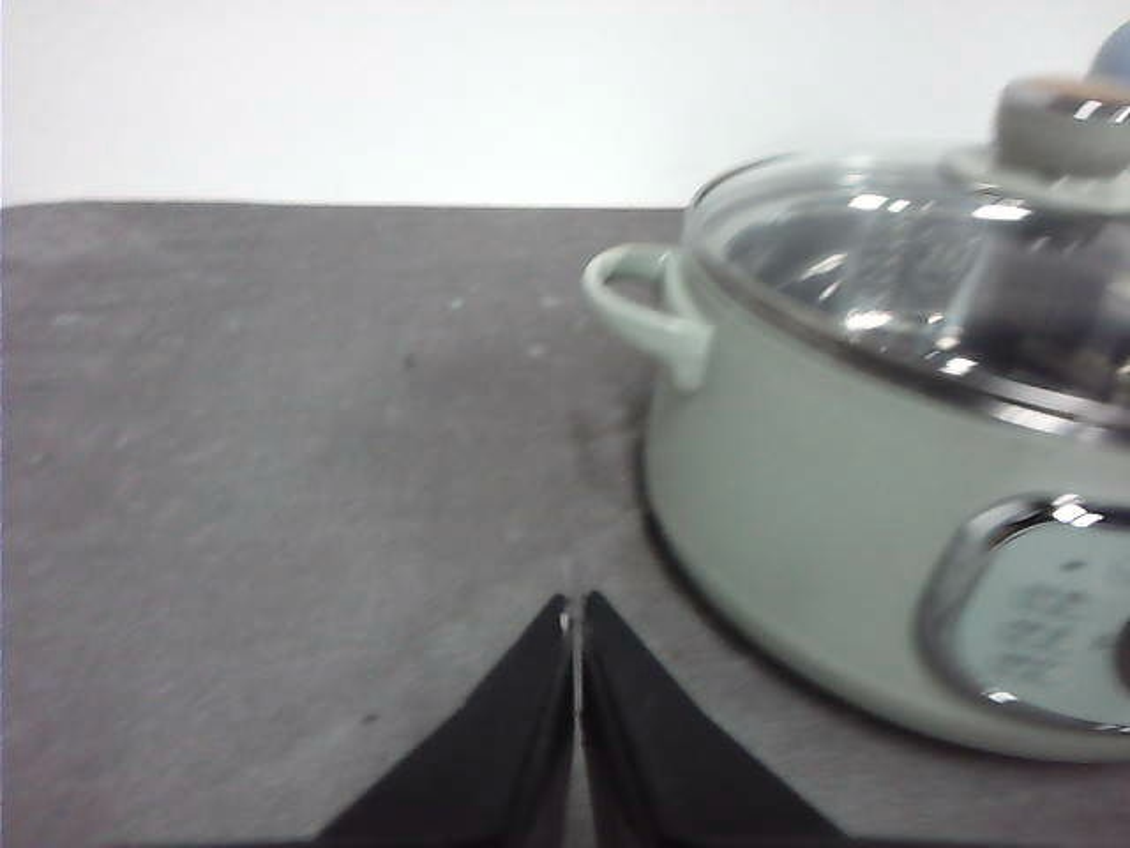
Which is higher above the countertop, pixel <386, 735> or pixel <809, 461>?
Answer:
Pixel <809, 461>
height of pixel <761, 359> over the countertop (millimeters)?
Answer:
Roughly 126 mm
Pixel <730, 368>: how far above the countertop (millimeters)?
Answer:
Roughly 117 mm
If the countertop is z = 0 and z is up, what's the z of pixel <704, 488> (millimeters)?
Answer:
Roughly 69 mm
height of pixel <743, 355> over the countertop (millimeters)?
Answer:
Roughly 124 mm
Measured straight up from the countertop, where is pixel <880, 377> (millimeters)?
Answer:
Roughly 136 mm
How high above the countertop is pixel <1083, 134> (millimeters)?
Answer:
Roughly 186 mm
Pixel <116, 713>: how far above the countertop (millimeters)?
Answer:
Roughly 0 mm
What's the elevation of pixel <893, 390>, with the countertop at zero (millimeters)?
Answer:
Roughly 135 mm
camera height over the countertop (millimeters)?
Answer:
Roughly 239 mm
